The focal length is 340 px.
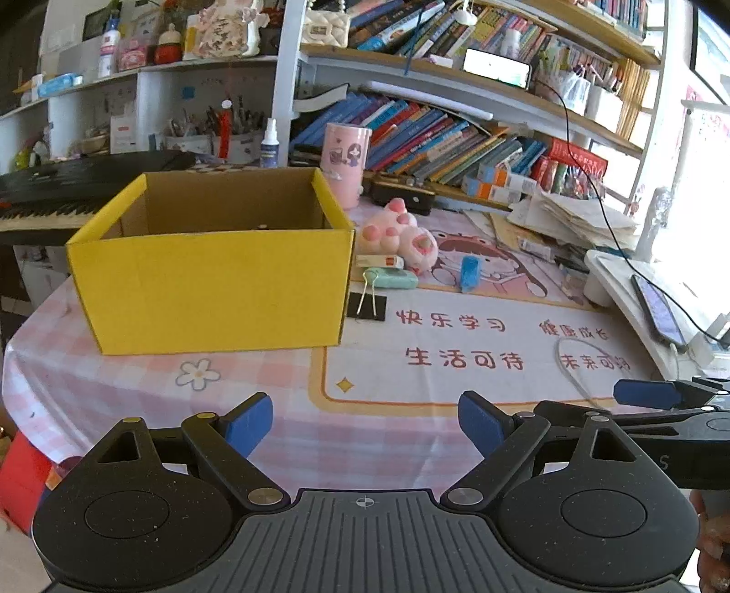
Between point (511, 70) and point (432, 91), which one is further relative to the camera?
point (432, 91)

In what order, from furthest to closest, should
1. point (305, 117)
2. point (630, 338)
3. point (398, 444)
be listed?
point (305, 117) > point (630, 338) > point (398, 444)

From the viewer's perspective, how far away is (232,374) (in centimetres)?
26.8

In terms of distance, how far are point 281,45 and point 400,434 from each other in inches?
28.00

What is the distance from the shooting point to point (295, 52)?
524mm

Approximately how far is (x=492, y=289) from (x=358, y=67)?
0.605m

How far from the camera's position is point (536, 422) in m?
0.089

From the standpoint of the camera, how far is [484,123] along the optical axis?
0.700 meters

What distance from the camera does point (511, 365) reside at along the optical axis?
0.333 meters

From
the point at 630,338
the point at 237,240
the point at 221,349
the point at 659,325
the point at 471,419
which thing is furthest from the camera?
the point at 630,338

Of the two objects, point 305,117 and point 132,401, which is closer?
point 132,401

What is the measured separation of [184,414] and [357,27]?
78.2 centimetres

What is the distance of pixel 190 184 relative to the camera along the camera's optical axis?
365 millimetres

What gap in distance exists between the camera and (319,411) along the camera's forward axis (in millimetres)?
255

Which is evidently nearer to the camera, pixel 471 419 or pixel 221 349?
pixel 471 419

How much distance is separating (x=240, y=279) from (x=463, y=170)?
68.9 cm

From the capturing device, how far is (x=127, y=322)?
0.778 feet

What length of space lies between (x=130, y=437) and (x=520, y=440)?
0.354 ft

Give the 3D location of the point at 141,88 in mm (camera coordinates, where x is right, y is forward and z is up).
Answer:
(-565, 569, 568)

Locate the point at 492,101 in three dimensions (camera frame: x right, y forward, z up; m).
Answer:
(0.327, 0.716, 0.555)

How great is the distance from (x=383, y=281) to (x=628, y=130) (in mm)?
865

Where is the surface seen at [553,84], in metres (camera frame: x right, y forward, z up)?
(0.420, 0.551, 0.518)

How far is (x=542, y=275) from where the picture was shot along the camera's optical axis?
0.540 metres
